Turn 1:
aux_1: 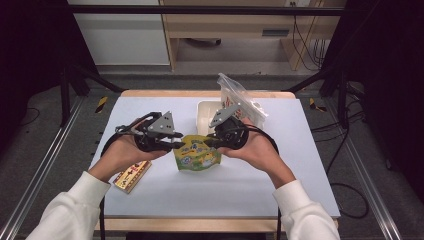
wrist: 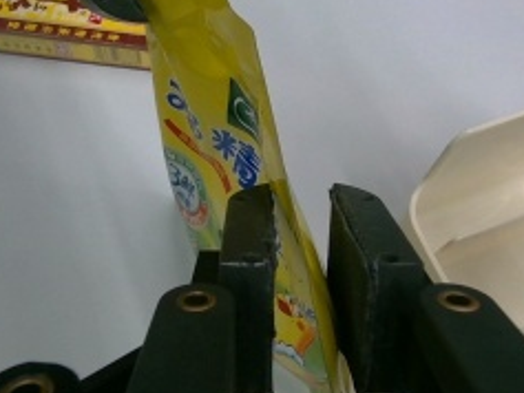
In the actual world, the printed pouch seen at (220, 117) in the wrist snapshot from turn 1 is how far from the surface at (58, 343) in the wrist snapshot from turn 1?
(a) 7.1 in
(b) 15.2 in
a
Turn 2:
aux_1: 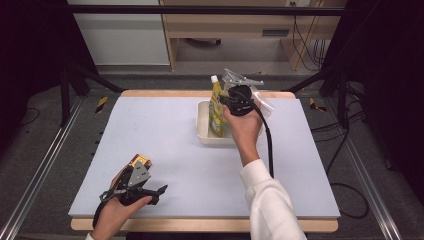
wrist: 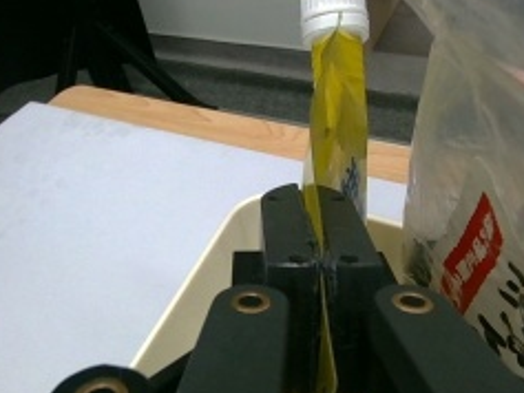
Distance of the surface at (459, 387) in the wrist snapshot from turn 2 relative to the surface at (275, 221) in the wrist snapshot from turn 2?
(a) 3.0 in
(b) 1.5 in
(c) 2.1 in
c
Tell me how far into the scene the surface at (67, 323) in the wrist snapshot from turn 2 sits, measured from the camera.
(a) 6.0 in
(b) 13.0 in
b
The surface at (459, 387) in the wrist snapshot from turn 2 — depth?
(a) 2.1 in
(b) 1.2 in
a
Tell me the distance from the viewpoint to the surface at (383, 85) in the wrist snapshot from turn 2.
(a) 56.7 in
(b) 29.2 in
a
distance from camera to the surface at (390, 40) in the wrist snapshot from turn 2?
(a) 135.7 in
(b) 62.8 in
b
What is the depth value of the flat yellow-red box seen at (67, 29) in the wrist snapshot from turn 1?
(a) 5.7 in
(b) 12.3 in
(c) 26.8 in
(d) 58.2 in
b
